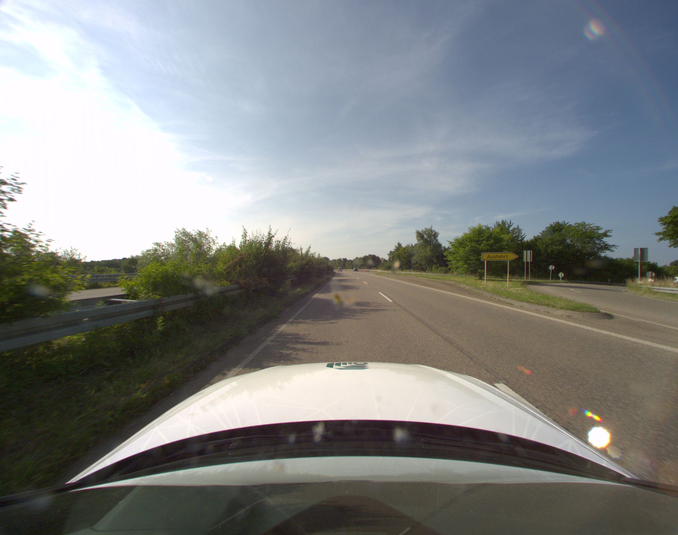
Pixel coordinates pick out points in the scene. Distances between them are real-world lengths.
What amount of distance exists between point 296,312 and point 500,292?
30.8ft

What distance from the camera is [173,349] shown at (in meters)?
4.16

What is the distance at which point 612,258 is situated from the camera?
51445 mm

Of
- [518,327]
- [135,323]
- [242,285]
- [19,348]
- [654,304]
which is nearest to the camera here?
[19,348]

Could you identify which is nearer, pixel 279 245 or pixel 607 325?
pixel 607 325

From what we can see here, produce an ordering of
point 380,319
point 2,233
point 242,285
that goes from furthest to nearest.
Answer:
1. point 242,285
2. point 380,319
3. point 2,233

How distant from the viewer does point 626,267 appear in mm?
50323

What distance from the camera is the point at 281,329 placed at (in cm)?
627

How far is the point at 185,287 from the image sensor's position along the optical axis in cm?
534

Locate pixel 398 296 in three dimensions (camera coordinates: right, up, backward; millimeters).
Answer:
(2763, -1501, -12773)

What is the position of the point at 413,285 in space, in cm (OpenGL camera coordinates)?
(527, -147, -1912)

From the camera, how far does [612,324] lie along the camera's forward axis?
6.17 m

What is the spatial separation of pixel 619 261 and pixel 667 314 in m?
62.5

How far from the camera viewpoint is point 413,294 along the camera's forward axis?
1340 centimetres

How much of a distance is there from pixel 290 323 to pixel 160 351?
3.31 m

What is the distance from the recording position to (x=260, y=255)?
9.61 metres

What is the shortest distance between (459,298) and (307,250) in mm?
11469

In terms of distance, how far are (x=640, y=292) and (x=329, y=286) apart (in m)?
22.1

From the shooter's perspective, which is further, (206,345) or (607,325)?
(607,325)

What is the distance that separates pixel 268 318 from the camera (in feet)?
23.9

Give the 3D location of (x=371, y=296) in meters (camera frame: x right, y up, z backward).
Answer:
(1.39, -1.51, -12.84)

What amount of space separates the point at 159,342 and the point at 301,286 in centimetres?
1294

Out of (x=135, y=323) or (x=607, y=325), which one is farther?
(x=607, y=325)
